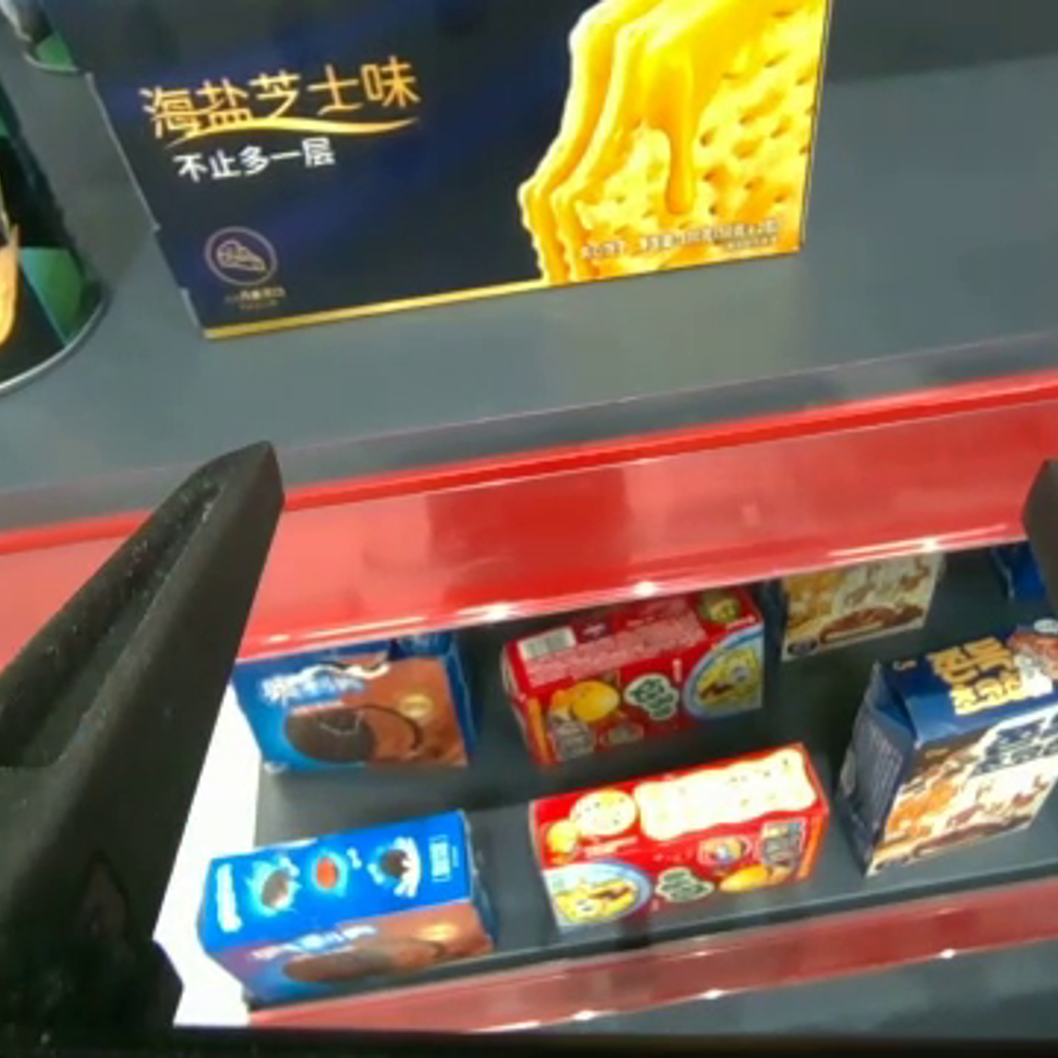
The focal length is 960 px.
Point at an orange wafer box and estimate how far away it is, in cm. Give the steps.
Location: (650, 841)
Endpoints: (541, 867), (826, 806)
Span in pixels = √((826 - 541)² + (867 - 806)²) = 291 px
Physical span ≈ 12.9 cm
Distance from the camera = focal length · physical span / span in pixels = 960 · 12.9 / 291 = 42.6 cm
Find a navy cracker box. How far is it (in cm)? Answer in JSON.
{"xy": [612, 142], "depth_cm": 19.8}
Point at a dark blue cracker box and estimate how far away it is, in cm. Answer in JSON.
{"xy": [345, 909], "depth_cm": 40.5}
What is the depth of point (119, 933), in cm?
8.2
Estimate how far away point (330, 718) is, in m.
0.50
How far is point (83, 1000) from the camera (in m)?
0.08
